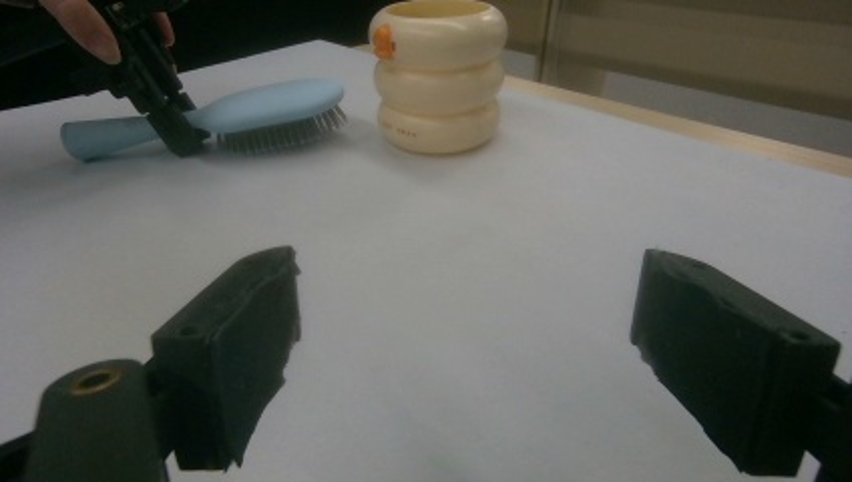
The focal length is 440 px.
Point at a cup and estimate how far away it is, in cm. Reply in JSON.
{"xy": [437, 37], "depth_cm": 29.3}
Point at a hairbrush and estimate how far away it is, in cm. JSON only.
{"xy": [274, 117], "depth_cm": 34.7}
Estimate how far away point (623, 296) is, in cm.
22.7
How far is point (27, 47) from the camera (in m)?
0.286
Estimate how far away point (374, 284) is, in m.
0.237
